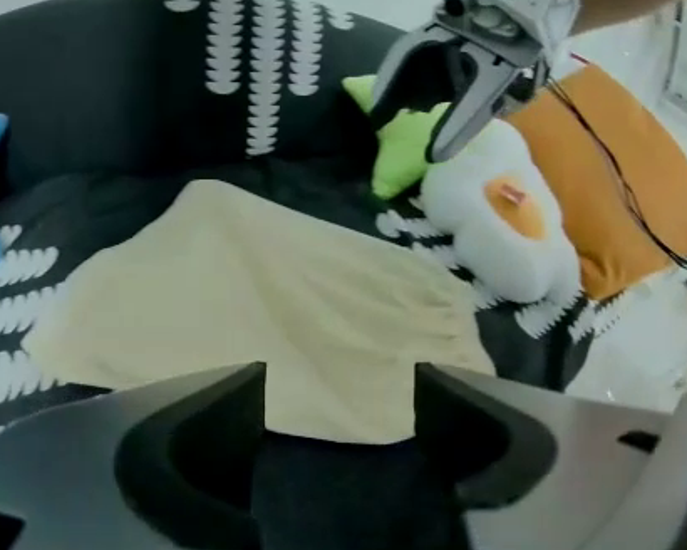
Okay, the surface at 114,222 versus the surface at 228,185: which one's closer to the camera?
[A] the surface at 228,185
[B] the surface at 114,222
[B]
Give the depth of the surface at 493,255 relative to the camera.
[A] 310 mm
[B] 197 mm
[A]
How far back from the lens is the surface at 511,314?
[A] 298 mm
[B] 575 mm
[A]
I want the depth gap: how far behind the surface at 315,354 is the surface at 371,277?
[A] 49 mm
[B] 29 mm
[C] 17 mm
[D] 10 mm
[A]
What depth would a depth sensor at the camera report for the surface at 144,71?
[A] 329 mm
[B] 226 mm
[B]
